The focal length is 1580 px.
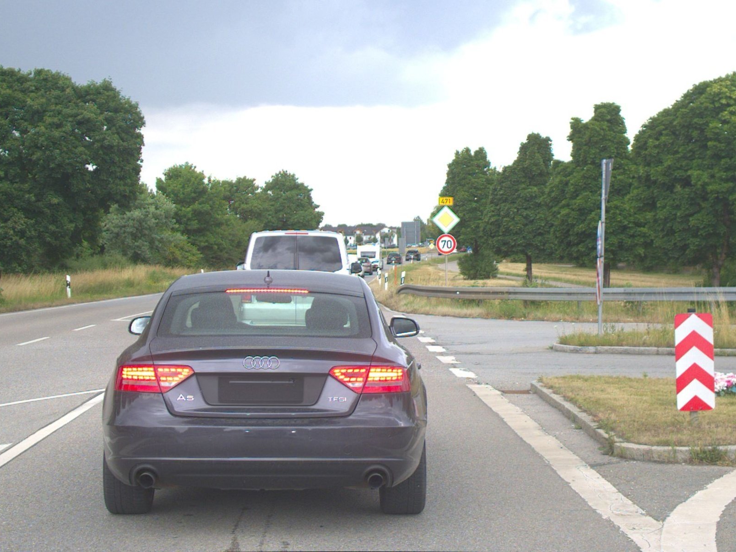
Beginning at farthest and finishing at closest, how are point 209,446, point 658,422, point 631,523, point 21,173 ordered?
point 21,173 > point 658,422 > point 631,523 > point 209,446

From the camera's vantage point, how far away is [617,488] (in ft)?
33.7

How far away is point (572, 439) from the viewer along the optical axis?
1306cm

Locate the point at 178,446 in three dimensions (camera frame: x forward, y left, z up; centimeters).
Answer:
(803, 97, -87)

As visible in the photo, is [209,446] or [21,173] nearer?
[209,446]

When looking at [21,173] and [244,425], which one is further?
[21,173]

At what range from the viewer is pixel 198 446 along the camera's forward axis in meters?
7.94

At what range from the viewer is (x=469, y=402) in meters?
16.3

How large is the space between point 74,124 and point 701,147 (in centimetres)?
2726

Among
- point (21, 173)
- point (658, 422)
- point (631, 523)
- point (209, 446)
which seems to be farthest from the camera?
point (21, 173)

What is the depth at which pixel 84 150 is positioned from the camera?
6941 cm

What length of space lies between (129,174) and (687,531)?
64.5 m

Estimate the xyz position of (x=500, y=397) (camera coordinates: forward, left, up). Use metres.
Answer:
(16.88, -1.41, -1.29)

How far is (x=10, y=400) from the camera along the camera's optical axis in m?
16.3

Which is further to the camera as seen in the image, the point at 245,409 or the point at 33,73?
the point at 33,73

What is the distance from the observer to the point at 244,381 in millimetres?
8033

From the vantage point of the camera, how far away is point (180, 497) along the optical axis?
8242 millimetres

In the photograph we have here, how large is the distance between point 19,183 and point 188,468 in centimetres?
6262

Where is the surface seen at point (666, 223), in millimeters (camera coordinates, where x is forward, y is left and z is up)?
(67598, -12773, 2232)

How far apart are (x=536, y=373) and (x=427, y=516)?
39.7 ft

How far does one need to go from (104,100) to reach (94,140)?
9.18 ft

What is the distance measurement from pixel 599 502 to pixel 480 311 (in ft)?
102

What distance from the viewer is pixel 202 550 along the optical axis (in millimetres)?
8027
